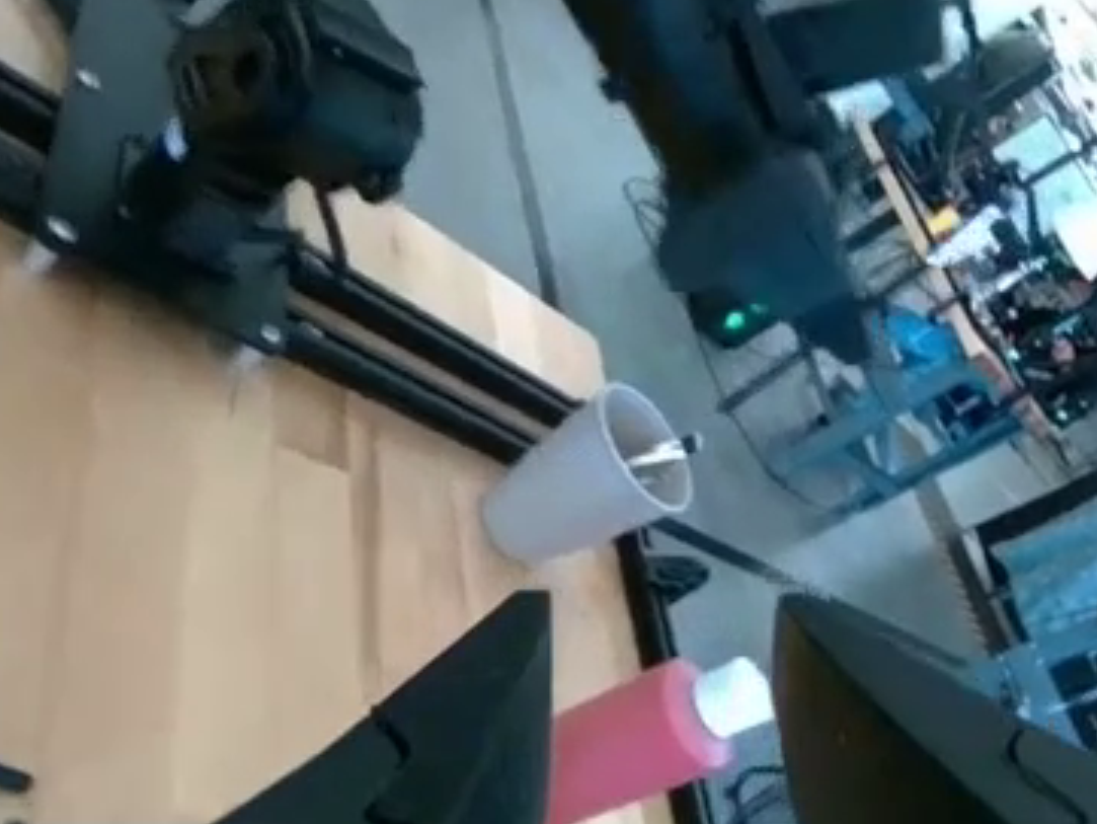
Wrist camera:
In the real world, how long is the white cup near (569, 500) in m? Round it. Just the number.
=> 0.13
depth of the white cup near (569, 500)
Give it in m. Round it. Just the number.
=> 0.57
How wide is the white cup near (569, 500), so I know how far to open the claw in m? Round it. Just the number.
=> 0.07
